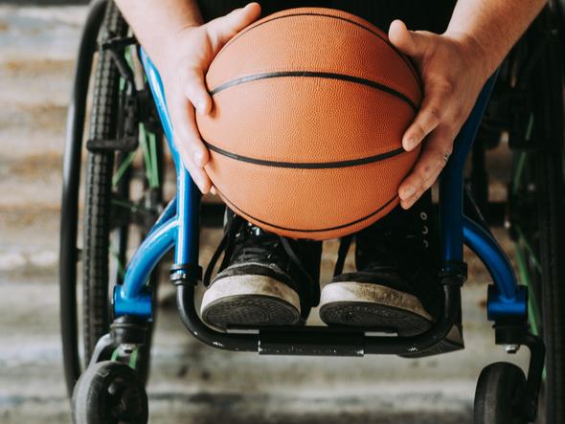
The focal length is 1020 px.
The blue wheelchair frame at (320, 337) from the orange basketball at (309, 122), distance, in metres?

~0.273 m

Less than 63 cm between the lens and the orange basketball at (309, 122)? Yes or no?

no

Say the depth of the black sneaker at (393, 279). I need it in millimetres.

~1190 mm

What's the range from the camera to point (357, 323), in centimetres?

~120.4 cm

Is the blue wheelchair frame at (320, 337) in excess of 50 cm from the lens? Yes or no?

yes

